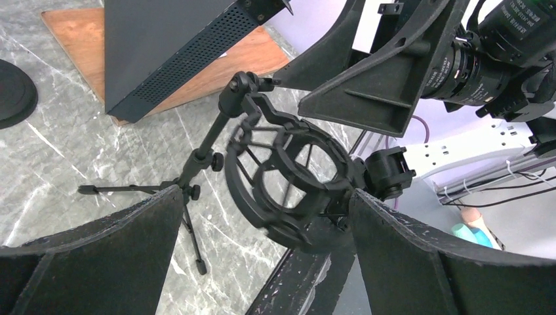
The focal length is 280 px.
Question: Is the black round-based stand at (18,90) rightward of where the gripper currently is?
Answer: no

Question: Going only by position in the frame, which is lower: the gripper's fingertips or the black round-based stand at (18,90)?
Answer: the gripper's fingertips

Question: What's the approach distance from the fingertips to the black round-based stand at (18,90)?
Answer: 22 cm

